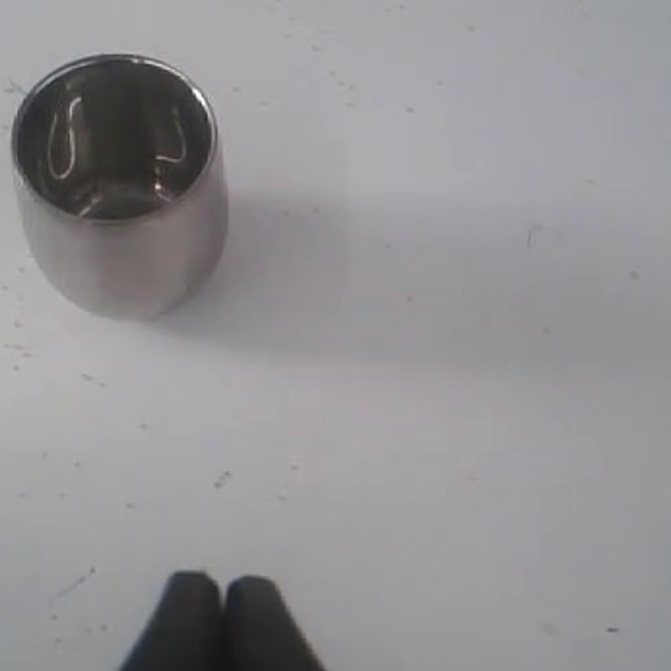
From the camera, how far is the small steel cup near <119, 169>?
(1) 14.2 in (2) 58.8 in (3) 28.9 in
1

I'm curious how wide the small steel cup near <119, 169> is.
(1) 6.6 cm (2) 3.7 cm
1

